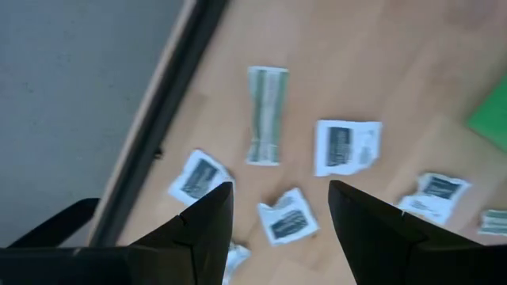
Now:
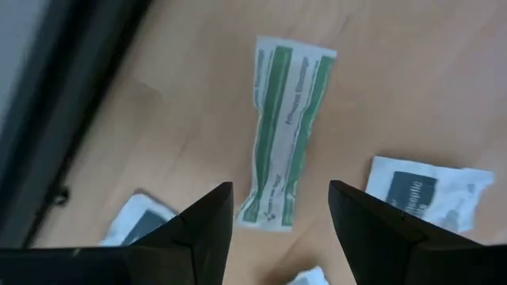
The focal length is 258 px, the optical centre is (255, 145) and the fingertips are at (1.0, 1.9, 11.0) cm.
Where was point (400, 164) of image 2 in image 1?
[331, 122]
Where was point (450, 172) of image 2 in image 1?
[358, 124]
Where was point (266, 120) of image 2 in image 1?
[257, 105]
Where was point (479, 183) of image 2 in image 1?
[376, 129]
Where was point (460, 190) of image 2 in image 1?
[366, 134]
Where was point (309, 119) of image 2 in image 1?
[279, 104]
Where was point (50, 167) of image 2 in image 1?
[156, 138]
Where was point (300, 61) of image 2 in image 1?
[270, 75]
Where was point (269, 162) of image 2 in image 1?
[261, 127]
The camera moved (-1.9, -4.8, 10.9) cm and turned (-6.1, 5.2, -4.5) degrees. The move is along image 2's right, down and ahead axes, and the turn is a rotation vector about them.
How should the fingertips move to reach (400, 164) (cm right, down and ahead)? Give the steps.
Same point in image 1: (331, 122)
Lens distortion: small
Corrected for the turn = (331, 122) rotated by (6.1, -5.2, 4.5) degrees = (310, 100)
Disparity in x = 310 - 400 = -90 px
Pixels from centre = 310 - 255 = 55 px
Depth = (focal length * move right - pixels from centre * move ahead) / disparity = (258 * (-1.9) - 55 * 10.9) / (-90) = (-490.2 - 599.5) / (-90) = -1089.7 / (-90) = 12.1 cm
Right of the camera = (x - centre x) * depth / focal length = (400 - 255) * 12.1 / 258 = 6.8 cm
Down from the camera = (y - centre y) * depth / focal length = (164 - 145) * 12.1 / 258 = 0.9 cm
From the fingertips = (right, down, depth) - fingertips = (6.8, 0.9, 12.1) - (1.0, 1.9, 11.0) = (5.8, -1.0, 1.1) cm
Between the fingers? no
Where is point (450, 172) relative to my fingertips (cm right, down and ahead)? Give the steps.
Same point in image 1: (358, 124)
Lens distortion: small
Corrected for the turn = (358, 124) rotated by (6.1, -5.2, 4.5) degrees = (335, 104)
Disparity in x = 335 - 450 = -115 px
Pixels from centre = 335 - 255 = 80 px
Depth = (focal length * move right - pixels from centre * move ahead) / disparity = (258 * (-1.9) - 80 * 10.9) / (-115) = (-490.2 - 872) / (-115) = -1362.2 / (-115) = 11.8 cm
Right of the camera: about 9.1 cm
Down from the camera: about 1.3 cm
From the fingertips = (right, down, depth) - fingertips = (9.1, 1.3, 11.8) - (1.0, 1.9, 11.0) = (8.1, -0.6, 0.8) cm
Between the fingers? no
